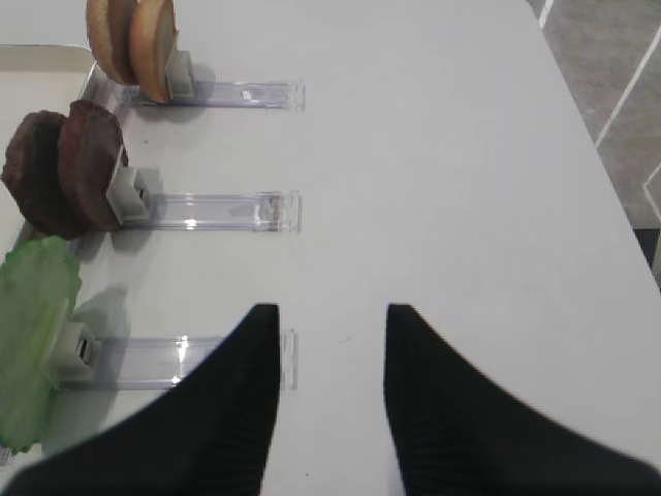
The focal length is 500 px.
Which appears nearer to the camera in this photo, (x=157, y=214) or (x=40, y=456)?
(x=40, y=456)

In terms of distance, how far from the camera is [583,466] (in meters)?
0.06

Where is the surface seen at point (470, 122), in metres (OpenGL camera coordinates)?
(0.133, 0.106, -0.490)

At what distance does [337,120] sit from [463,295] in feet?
0.69

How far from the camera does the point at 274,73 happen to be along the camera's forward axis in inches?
20.63

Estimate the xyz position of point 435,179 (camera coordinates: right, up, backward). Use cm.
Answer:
(8.9, 4.7, -44.3)

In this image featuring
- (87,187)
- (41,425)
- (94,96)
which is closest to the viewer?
(41,425)

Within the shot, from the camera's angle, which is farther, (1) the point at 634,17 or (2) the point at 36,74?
(1) the point at 634,17

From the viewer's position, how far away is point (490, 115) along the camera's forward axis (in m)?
0.50

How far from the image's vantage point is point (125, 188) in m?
0.37

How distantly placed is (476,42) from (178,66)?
331 millimetres

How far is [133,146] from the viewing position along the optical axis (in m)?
0.45

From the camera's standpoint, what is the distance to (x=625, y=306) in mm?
374

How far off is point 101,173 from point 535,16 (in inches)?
21.08

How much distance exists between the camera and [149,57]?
41.5 cm

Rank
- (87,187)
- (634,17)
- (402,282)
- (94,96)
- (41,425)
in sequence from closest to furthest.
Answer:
(41,425)
(87,187)
(402,282)
(94,96)
(634,17)

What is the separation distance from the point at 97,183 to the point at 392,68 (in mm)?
327

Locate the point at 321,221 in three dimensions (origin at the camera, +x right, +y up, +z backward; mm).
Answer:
(-10, 9, -410)

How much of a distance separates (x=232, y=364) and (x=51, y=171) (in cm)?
30.8

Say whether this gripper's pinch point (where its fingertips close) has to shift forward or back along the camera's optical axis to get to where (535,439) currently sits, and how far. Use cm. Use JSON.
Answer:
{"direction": "back", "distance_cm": 5.8}

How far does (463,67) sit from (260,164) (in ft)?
0.84

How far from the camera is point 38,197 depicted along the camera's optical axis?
1.083 ft

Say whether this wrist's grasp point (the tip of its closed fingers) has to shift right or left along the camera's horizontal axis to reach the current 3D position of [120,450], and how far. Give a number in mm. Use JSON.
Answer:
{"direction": "left", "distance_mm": 25}

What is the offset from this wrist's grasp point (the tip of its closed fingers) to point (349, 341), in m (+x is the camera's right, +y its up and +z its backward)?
(0.012, -0.050, -0.225)

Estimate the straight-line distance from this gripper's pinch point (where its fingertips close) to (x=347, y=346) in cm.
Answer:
22.9

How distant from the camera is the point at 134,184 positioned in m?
0.38

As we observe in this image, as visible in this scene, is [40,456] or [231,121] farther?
[231,121]
